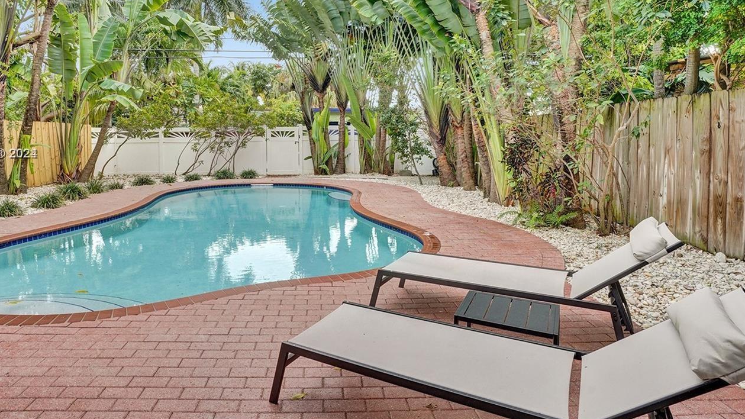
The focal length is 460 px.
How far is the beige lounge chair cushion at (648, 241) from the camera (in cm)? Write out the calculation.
Endpoints: (640, 221), (654, 256)
Actual size: about 25.6 cm
Apparent size = sqrt((654 - 640)^2 + (256 - 221)^2) = 38 px
Depth = focal length * actual size / apparent size = 460 * 25.6 / 38 = 309.9 cm
